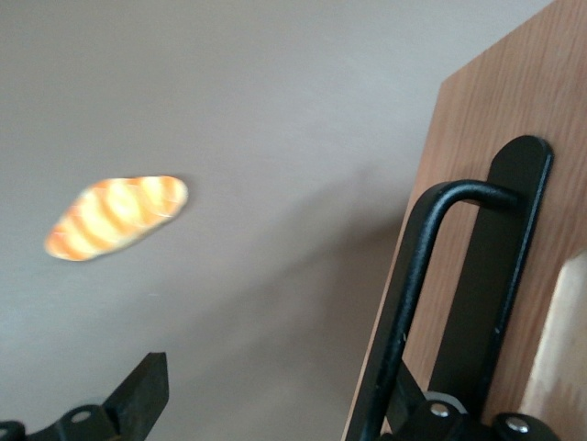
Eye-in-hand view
(1) Depth of the handle at (410, 266) from the viewer?
A: 6cm
B: 12cm
C: 23cm
D: 46cm
Solution: B: 12cm
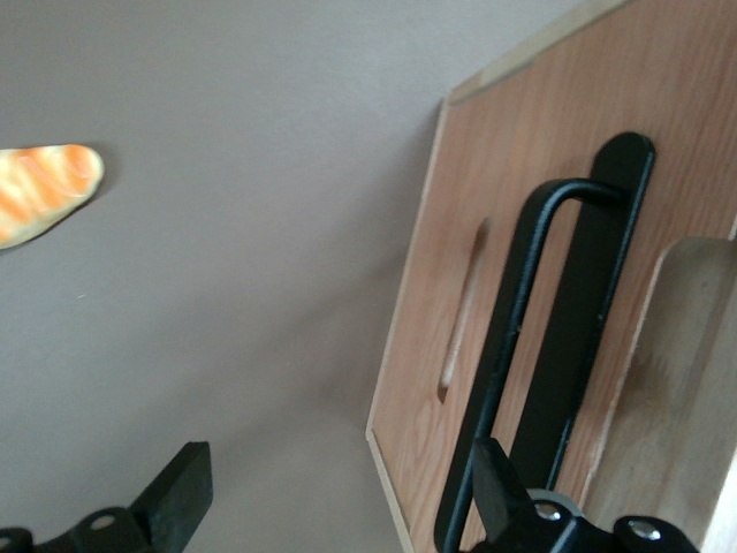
(2) Depth of the top drawer at (678, 392) from the viewer?
A: 14cm
B: 5cm
C: 9cm
Solution: A: 14cm
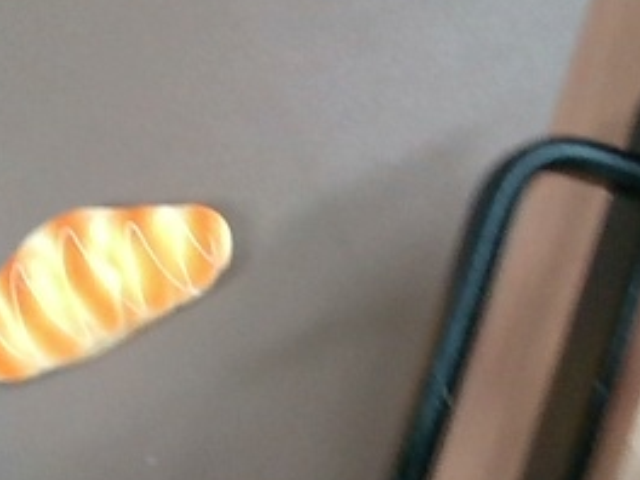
(3) Depth of the small orange bread roll at (93, 287) from the viewer?
A: 41cm
B: 27cm
Solution: A: 41cm
